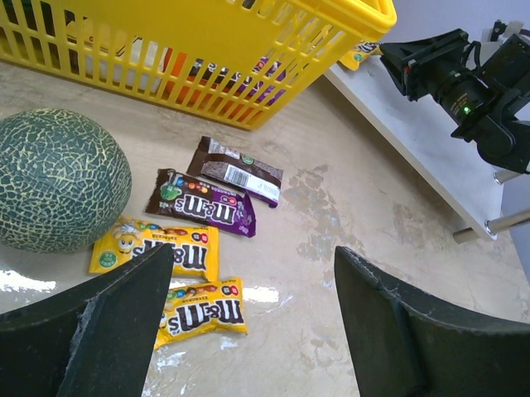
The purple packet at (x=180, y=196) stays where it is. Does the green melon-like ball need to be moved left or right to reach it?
right
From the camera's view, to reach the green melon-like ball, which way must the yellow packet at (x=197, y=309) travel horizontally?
left
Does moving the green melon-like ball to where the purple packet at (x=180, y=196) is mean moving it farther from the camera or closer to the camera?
farther
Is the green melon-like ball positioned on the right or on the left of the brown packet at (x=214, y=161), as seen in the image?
left
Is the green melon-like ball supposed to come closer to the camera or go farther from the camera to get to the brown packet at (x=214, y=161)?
farther
